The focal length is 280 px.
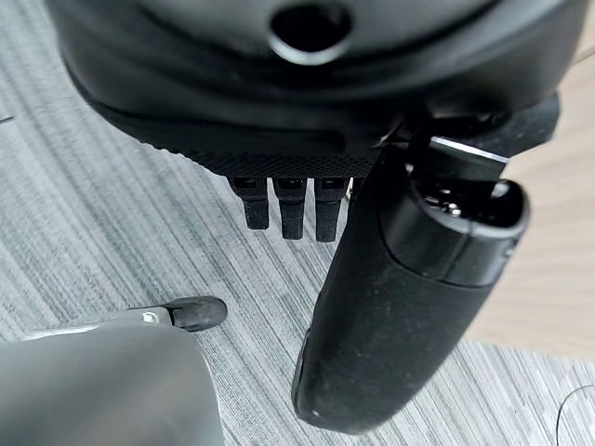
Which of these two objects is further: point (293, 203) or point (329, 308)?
point (293, 203)

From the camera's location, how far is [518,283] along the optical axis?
0.430m

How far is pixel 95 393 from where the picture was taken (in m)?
0.165

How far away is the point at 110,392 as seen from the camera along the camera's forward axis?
0.561 ft

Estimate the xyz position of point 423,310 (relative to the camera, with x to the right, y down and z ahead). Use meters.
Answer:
(0.024, 0.016, 0.060)

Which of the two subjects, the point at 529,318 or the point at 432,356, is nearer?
the point at 432,356

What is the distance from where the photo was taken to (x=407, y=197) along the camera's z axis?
2.11 inches

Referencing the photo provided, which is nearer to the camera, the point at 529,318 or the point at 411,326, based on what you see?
the point at 411,326

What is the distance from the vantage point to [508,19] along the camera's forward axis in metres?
0.038

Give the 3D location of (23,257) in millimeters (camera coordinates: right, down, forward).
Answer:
(-449, 37, 435)

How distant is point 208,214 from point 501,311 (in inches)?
21.74

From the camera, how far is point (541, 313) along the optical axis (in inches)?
16.54

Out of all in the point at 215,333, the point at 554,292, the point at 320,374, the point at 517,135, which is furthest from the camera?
the point at 215,333

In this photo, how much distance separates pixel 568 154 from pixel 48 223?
715 mm

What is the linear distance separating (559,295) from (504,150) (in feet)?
1.513

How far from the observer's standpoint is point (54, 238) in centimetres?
45.0

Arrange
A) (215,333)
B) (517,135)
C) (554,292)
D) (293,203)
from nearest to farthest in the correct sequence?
(517,135) < (293,203) < (554,292) < (215,333)

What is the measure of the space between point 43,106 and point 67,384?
19.98 inches

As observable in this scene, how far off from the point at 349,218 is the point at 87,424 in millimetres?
187

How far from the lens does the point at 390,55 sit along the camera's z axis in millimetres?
43

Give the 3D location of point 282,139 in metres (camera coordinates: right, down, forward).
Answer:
(-0.006, -0.020, 0.060)

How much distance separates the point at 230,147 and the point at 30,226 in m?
0.566

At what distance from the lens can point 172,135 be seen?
6.3 centimetres
